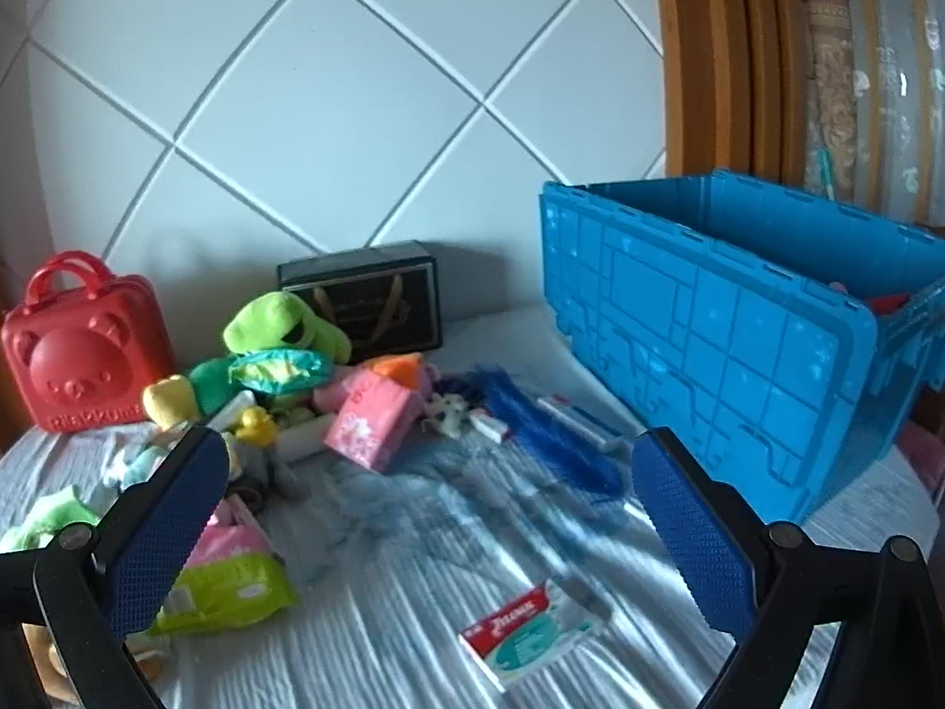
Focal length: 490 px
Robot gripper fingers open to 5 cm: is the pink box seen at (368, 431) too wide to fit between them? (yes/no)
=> yes
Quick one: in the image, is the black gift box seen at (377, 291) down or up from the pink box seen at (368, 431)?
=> up
